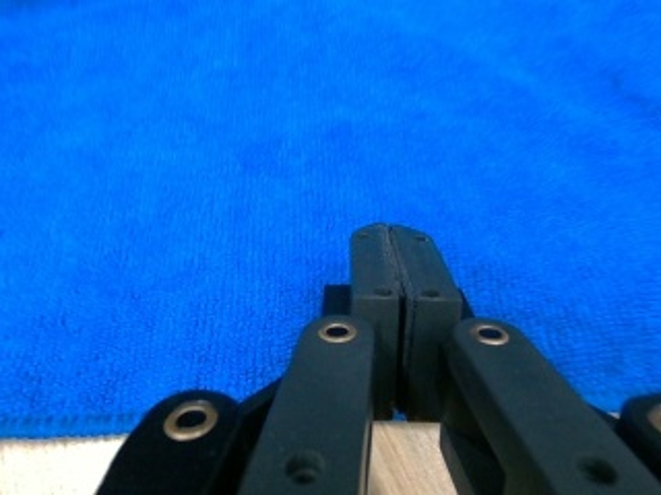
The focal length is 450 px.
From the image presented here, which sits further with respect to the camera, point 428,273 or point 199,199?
point 199,199

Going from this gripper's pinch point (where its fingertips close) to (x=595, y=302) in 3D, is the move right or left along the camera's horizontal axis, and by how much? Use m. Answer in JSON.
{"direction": "right", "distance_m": 0.051}

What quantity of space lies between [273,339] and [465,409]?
54mm

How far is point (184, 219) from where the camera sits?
0.143 metres

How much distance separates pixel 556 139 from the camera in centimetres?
15.0

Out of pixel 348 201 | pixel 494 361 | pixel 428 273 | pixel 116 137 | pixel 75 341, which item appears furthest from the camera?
pixel 116 137

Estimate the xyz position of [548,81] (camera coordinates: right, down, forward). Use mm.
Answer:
(83, -63, 167)

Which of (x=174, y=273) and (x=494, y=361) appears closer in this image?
(x=494, y=361)

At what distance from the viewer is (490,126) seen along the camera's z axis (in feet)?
0.519

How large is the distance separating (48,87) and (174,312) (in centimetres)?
13.1

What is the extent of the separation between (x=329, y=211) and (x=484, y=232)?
0.046 m

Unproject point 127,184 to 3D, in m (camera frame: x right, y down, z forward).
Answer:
(-0.070, -0.022, 0.158)

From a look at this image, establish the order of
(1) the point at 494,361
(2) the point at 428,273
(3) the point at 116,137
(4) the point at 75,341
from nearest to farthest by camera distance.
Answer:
(1) the point at 494,361, (2) the point at 428,273, (4) the point at 75,341, (3) the point at 116,137

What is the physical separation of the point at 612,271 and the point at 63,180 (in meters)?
0.178

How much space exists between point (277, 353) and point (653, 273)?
96 millimetres

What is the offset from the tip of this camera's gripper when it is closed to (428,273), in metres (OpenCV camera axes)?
(0.005, -0.001, -0.026)

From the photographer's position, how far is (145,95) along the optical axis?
0.181m

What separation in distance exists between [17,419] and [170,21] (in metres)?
0.171

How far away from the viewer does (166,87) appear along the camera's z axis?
18.3 centimetres

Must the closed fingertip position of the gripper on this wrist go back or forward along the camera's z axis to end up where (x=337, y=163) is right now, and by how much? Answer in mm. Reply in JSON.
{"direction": "forward", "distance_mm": 42}

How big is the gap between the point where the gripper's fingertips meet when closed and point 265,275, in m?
0.034

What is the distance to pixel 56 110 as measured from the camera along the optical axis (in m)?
0.182

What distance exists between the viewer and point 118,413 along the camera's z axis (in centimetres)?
10.0

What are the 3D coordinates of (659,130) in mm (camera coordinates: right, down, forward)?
(115, -41, 151)

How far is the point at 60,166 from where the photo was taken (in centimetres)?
16.8

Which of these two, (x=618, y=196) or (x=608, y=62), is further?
(x=608, y=62)

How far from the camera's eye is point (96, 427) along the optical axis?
9.9 cm
